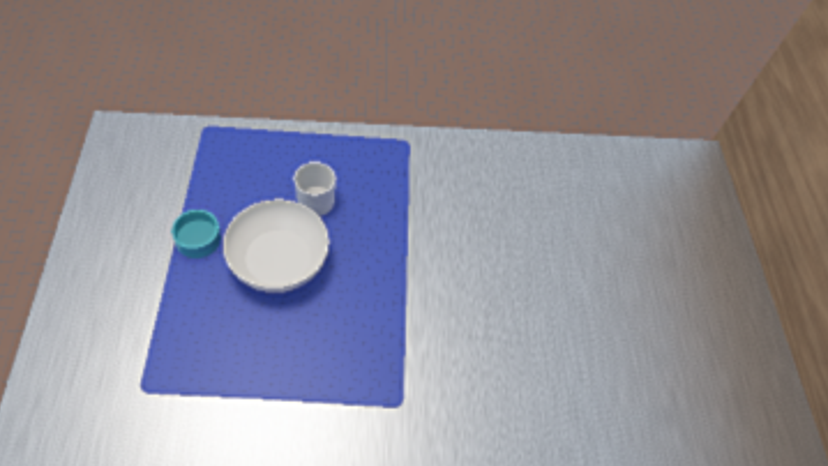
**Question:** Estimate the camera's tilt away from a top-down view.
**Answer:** 34 deg.

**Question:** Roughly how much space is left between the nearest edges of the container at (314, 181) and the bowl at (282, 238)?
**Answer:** 12 millimetres.

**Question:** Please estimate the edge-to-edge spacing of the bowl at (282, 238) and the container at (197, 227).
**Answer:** 15 millimetres.

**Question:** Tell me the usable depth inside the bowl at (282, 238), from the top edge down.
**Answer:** 31 millimetres.

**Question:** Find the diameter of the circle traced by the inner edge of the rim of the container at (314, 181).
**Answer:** 43 millimetres.

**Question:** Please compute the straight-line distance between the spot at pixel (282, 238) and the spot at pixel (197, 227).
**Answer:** 97 millimetres.

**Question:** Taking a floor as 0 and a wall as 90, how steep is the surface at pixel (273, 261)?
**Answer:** 0 deg.

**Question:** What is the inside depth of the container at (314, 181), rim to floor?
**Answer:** 42 millimetres.

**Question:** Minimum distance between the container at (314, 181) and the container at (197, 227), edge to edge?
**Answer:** 92 millimetres.

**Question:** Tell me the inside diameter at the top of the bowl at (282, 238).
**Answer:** 108 millimetres.

